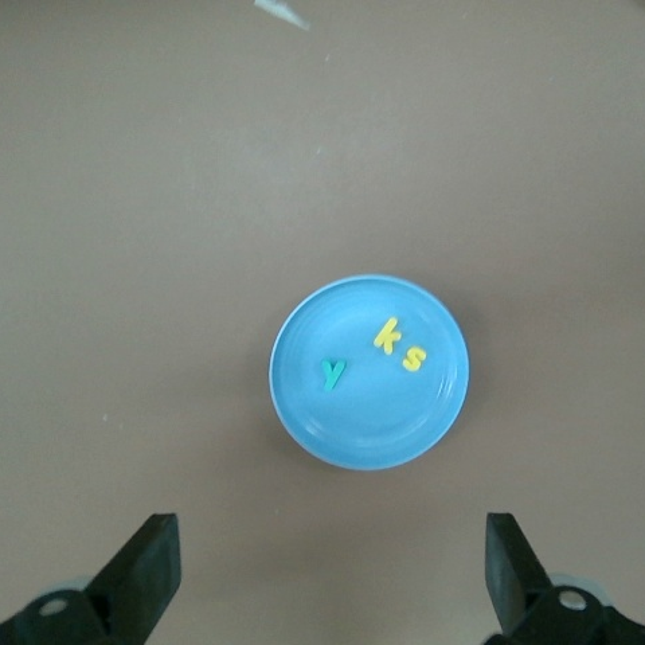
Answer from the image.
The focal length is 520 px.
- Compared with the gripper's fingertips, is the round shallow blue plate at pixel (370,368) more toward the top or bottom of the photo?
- Top.
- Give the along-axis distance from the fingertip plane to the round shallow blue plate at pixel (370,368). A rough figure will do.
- About 37 cm.
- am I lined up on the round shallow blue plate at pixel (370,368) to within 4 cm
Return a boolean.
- True
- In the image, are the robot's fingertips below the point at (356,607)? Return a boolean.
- False.
